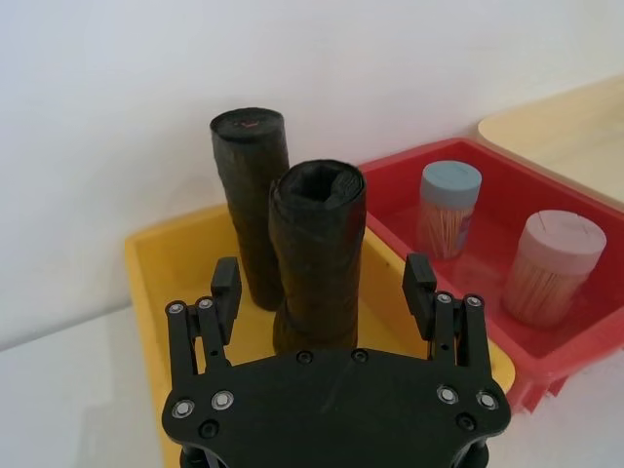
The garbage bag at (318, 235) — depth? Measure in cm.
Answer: 17.7 cm
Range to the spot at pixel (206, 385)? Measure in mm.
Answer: 120 mm
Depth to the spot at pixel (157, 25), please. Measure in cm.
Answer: 24.3 cm
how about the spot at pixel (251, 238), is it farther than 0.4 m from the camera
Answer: No
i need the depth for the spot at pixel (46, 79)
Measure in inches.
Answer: 9.1 in
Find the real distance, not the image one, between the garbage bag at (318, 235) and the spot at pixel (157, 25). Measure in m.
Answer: 0.180 m
